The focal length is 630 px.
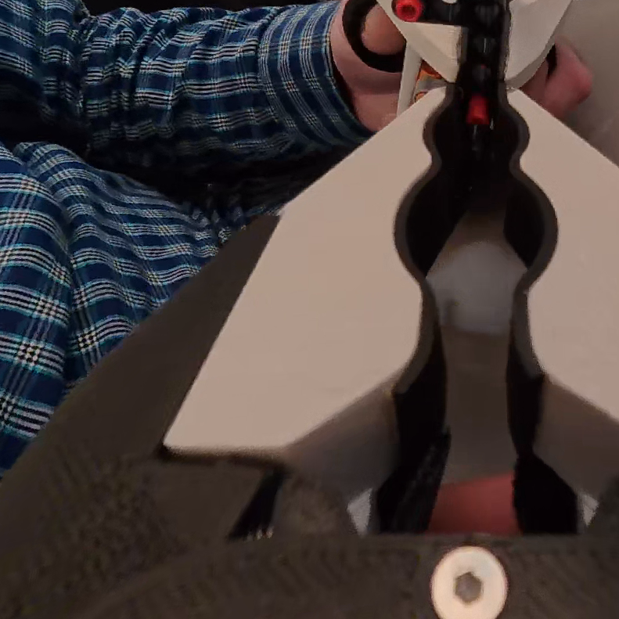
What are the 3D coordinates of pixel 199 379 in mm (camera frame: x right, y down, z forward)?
(-11, 6, 79)

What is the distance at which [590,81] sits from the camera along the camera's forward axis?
231mm

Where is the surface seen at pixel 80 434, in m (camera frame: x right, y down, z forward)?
(-0.021, 0.011, 0.078)

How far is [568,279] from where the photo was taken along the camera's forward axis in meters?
0.078

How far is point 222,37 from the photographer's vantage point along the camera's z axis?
370 mm

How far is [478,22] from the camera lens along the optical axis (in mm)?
116

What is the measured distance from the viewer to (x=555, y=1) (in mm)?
164

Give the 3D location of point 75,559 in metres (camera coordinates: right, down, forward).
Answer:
(-0.018, 0.020, 0.068)

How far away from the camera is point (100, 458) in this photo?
75mm

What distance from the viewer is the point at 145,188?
0.401 meters

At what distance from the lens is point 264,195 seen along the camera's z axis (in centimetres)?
41.3

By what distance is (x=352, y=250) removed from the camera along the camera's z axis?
0.089 meters
